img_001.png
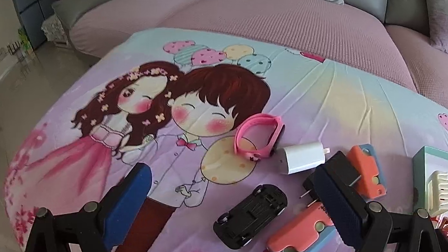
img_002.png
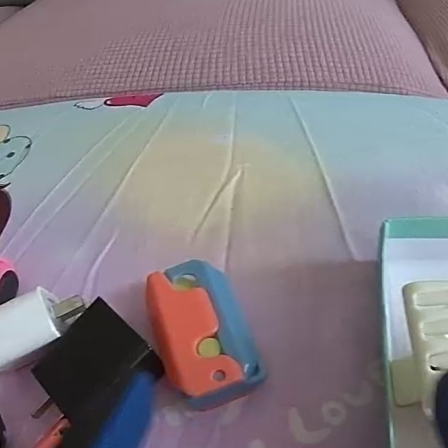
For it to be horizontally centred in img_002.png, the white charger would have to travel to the right.
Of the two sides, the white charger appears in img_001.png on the right.
